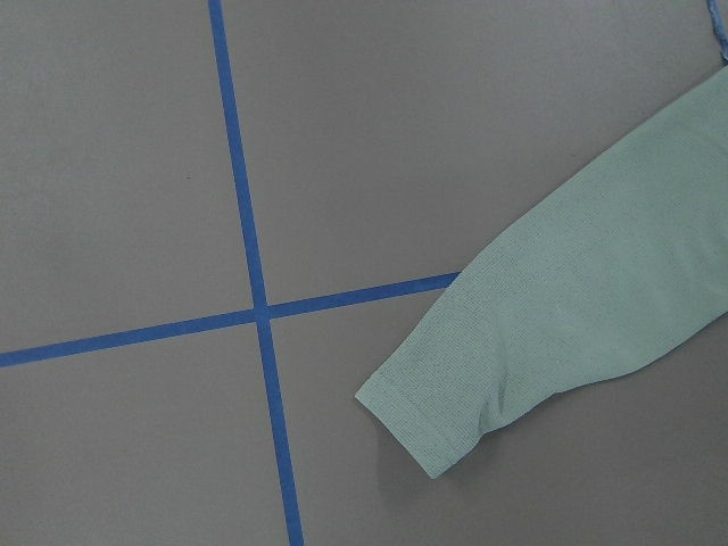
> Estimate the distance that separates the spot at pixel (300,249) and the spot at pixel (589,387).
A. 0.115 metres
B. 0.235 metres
B.
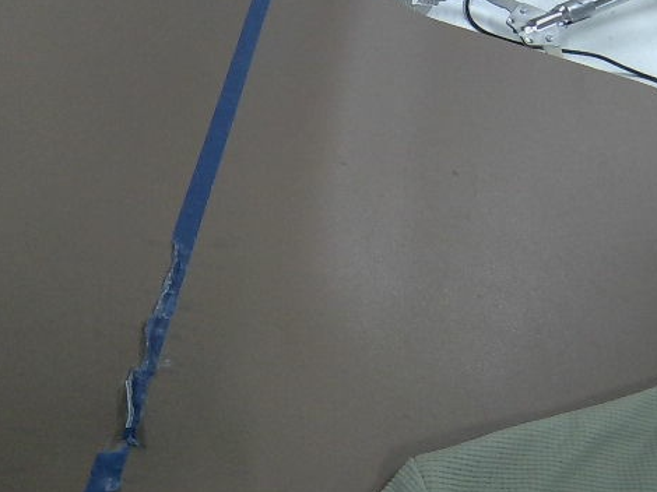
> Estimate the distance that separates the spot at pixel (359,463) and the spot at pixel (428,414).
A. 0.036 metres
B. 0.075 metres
A.
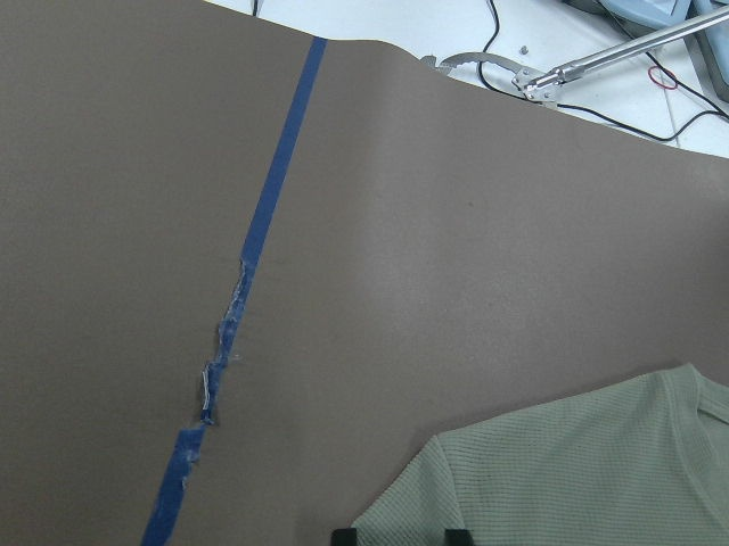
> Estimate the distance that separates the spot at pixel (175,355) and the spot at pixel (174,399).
0.021 metres.
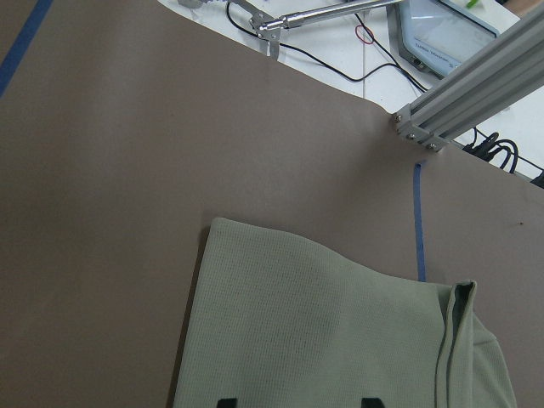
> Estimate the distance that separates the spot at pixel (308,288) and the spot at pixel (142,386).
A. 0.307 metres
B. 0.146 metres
B.
